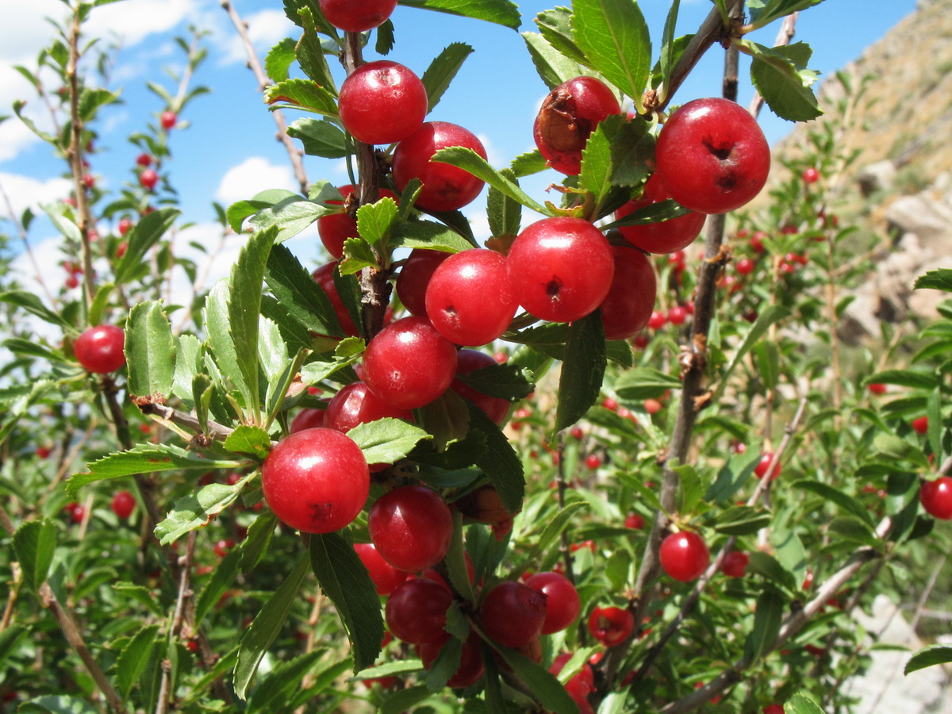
Prompt: What is the distance between the camera and the green leaf at (146,465)? (Unit: centimetres) Tell me briefly.
Response: 9.2 cm or so.

Prompt: How wide should I open the fingers to get around the ripe red fruit at (712,155)? (Unit: centimetres) Tell me briefly.
Response: Approximately 1.2 cm.

Prompt: Give an estimate of the overall length of the green leaf at (146,465). (Unit: centimetres) Answer in a sentence.
Response: I'd guess 2.0 cm.

